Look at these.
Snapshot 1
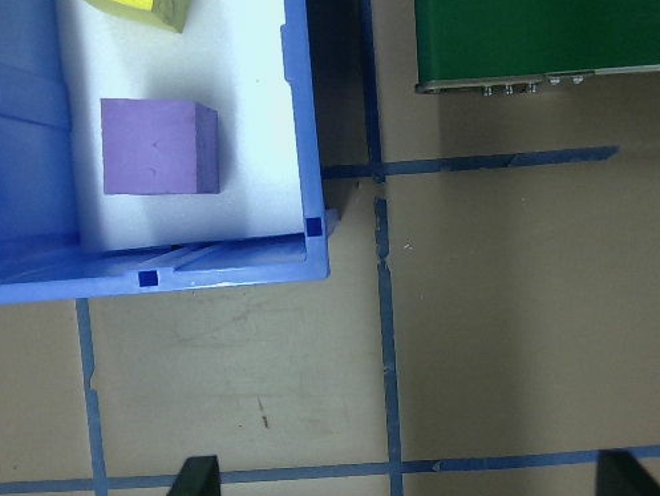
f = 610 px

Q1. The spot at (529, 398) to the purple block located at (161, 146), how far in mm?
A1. 330 mm

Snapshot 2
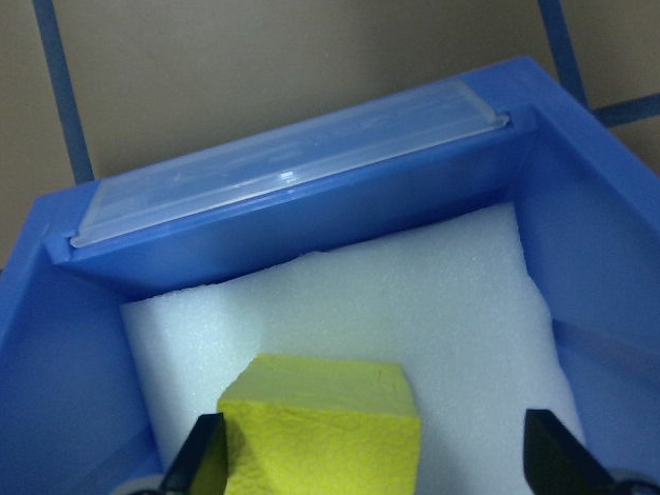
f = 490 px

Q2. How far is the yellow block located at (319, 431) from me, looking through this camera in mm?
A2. 141 mm

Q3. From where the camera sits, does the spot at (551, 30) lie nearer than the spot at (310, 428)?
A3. no

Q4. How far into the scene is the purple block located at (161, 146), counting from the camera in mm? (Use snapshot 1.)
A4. 385 mm

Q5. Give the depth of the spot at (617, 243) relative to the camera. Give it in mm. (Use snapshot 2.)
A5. 134 mm

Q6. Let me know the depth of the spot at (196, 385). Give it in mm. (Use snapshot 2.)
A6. 205 mm

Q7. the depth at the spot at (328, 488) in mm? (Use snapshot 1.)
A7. 497 mm

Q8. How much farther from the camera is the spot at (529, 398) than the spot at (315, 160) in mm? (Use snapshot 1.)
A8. 139 mm

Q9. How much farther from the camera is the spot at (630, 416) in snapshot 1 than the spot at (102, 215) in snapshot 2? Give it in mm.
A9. 297 mm

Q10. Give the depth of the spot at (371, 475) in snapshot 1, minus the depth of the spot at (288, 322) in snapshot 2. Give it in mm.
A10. 290 mm

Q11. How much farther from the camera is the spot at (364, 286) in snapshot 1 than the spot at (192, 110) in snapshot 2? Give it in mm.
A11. 240 mm

